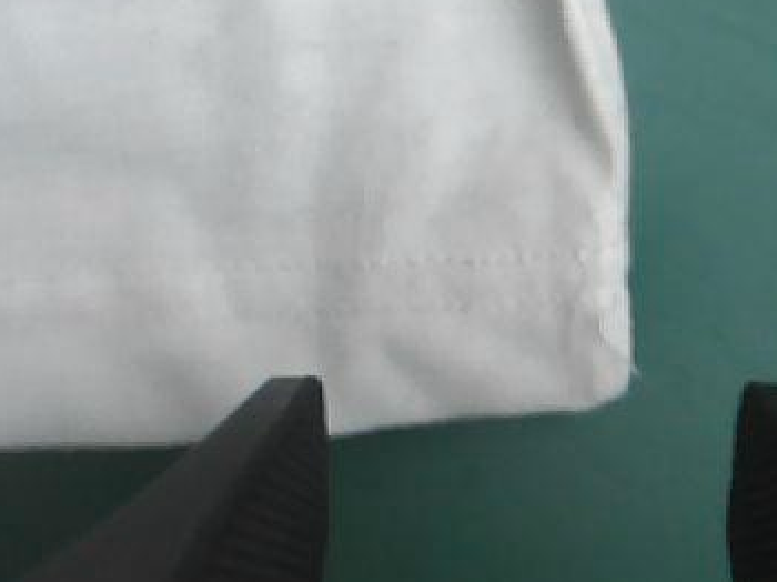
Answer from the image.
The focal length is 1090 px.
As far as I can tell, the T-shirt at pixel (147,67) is 13.7cm from the camera.
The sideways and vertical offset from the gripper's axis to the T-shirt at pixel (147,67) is 4.8cm left and 3.7cm up.
